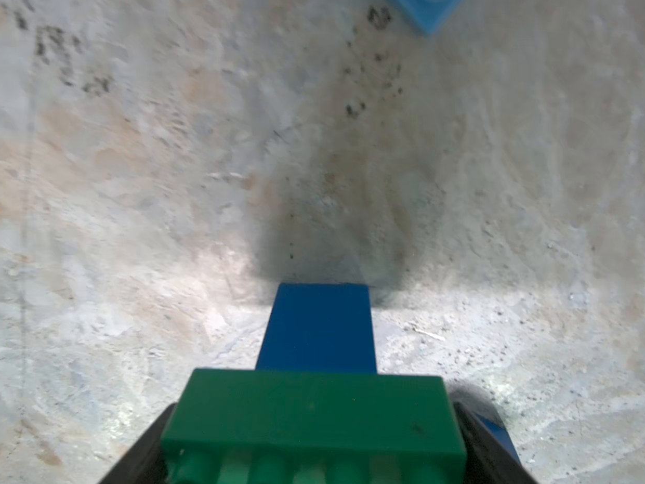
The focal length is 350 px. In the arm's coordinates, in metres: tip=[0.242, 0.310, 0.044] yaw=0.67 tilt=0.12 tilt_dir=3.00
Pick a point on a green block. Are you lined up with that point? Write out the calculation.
Green block: pixel (316, 383)
Spot straight below the gripper: (313, 422)
Error right in the image ≈ 0.002 m
Error up in the image ≈ 0.023 m
Image right, in the arm's axes = (cos(yaw), sin(yaw)) = (cos(0.67), sin(0.67)) = (0.784, 0.621)
Image up, in the arm's axes = (-sin(yaw), cos(yaw)) = (-0.621, 0.784)
Move = error right × image right + error up × image up = 0.002 × (0.784, 0.621) + 0.023 × (-0.621, 0.784) = (-0.013, 0.019) m
Goal = tip + move = (0.242, 0.310) + (-0.013, 0.019) = (0.229, 0.329) m
Length of the move = √((-0.013)² + 0.019²) = 0.023 m
Lined up (within 0.02 m)? 0.023 ≥ 0.02, so no
